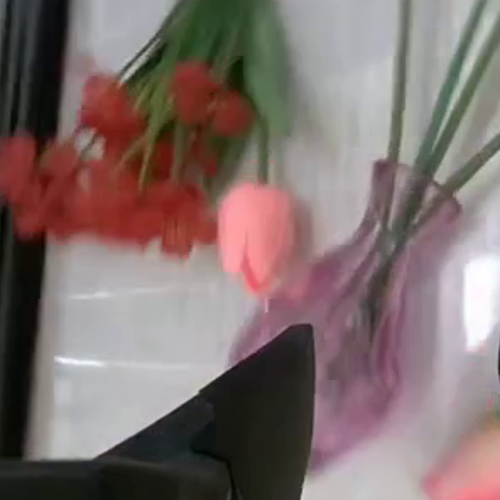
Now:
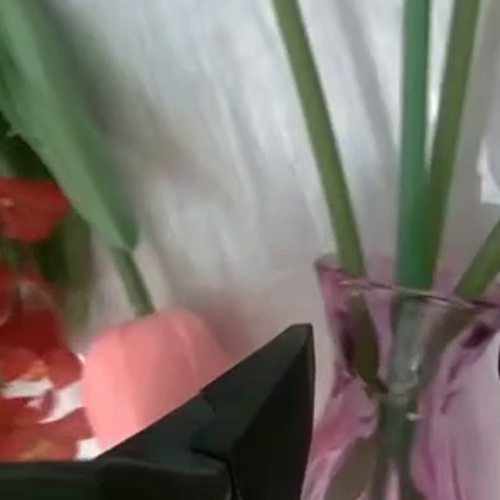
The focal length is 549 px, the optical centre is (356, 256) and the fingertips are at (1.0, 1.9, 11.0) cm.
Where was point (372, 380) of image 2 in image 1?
[384, 225]
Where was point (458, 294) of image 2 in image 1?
[443, 188]
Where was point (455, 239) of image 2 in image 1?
[445, 168]
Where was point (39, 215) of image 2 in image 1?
[234, 119]
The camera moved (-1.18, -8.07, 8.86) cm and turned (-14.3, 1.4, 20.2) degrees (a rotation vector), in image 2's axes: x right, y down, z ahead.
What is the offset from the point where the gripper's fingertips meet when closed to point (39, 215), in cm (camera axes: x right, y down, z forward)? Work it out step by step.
In image 1: (234, 119)
Lens distortion: small
With the camera's turn undone = (234, 119) rotated by (14.3, -1.4, -20.2) degrees = (139, 23)
Disparity in y = 23 - 215 = -192 px
Pixels from centre = 23 - 256 = -233 px
Depth = (focal length × move down - pixels from centre × move ahead) / disparity = (549 × (-8.07) - (-233) × 8.86) / (-192) = (-4430.43 - (-2064.38)) / (-192) = -2366.05 / (-192) = 12.3 cm
Right of the camera = (x - centre x) × depth / focal length = (39 - 356) × 12.3 / 549 = -7.1 cm
Down from the camera = (y - centre y) × depth / focal length = (215 - 256) × 12.3 / 549 = -0.9 cm
Offset = (right, down, depth) - fingertips = (-7.1, -0.9, 12.3) - (1.0, 1.9, 11.0) = (-8.1, -2.8, 1.3) cm
Would closing now pinch that exact spot? no
